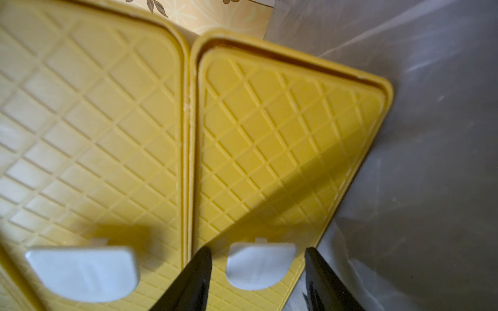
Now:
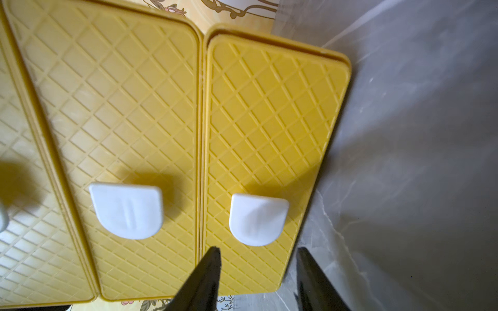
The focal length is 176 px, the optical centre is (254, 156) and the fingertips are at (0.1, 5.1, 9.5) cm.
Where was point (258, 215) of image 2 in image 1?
[260, 262]
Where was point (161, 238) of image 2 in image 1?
[139, 289]
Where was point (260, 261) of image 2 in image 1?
[263, 300]
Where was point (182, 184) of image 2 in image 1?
[163, 235]
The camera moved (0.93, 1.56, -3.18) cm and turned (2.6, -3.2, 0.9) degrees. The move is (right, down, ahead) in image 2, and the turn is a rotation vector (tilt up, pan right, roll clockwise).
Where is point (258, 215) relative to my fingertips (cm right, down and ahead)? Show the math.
Match in image 1: (260, 262)
Lens distortion: small
Corrected for the turn = (260, 262) rotated by (-2.6, 3.2, -0.9) degrees = (272, 273)
Disparity in y = 273 − 215 = 58 px
Pixels from centre = 273 − 156 = 117 px
Depth = (focal length × move down − pixels from centre × move ahead) / disparity = (176 × 1.56 − 117 × (-3.18)) / 58 = (274.56 − (-372.06)) / 58 = 646.62 / 58 = 11.1 cm
Right of the camera ≈ 0.3 cm
Down from the camera ≈ 3.5 cm
Offset = (right, down, depth) − fingertips = (0.3, 3.5, 11.1) − (0.1, 5.1, 9.5) = (0.2, -1.6, 1.6) cm
Between the fingers? no
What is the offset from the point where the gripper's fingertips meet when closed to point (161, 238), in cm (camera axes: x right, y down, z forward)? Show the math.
Match in image 1: (139, 289)
Lens distortion: small
Corrected for the turn = (139, 289) rotated by (-2.6, 3.2, -0.9) degrees = (151, 299)
Disparity in y = 299 − 238 = 61 px
Pixels from centre = 299 − 156 = 143 px
Depth = (focal length × move down − pixels from centre × move ahead) / disparity = (176 × 1.56 − 143 × (-3.18)) / 61 = (274.56 − (-454.74)) / 61 = 729.3 / 61 = 12.0 cm
Right of the camera ≈ -6.3 cm
Down from the camera ≈ 5.3 cm
Offset = (right, down, depth) − fingertips = (-6.3, 5.3, 12.0) − (0.1, 5.1, 9.5) = (-6.4, 0.2, 2.5) cm
Between the fingers? no
